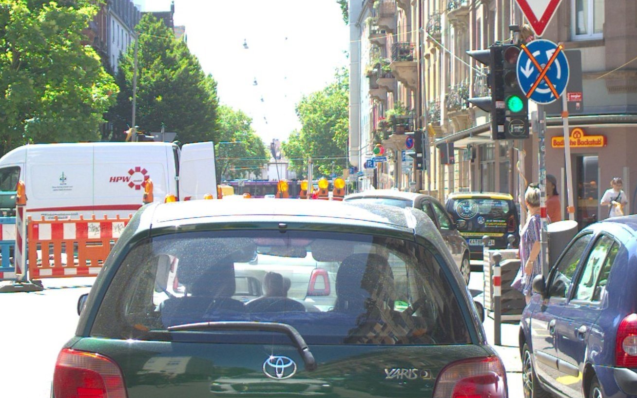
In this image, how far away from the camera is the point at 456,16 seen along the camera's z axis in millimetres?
66471

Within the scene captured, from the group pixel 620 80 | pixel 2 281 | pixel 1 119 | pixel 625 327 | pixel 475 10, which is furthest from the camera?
pixel 475 10

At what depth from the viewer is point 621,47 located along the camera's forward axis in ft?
132

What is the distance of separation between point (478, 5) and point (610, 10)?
1899 centimetres

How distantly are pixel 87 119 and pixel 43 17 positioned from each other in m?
3.33

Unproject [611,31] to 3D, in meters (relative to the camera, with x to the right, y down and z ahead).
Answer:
(7.24, -4.09, 41.38)

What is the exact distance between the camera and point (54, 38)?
45286 millimetres

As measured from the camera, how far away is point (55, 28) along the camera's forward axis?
1779 inches

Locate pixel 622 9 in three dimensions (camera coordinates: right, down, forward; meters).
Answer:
(7.29, -4.51, 40.24)

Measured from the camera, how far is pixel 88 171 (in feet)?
124

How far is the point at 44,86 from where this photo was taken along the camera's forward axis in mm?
45351

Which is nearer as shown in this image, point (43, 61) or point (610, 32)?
point (610, 32)

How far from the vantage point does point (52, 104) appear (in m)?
48.6

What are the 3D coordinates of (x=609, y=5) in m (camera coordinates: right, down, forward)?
(7.20, -4.75, 41.36)

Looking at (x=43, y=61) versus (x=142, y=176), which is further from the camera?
(x=43, y=61)

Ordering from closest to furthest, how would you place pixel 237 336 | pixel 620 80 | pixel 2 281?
pixel 237 336, pixel 2 281, pixel 620 80

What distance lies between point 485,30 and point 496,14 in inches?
133

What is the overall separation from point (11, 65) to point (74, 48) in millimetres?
9558

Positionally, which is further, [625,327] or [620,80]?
[620,80]

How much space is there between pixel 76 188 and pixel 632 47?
13.6 m

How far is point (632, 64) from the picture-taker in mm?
40148

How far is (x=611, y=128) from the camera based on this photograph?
40.4 metres

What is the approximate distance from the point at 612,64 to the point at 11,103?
16289mm
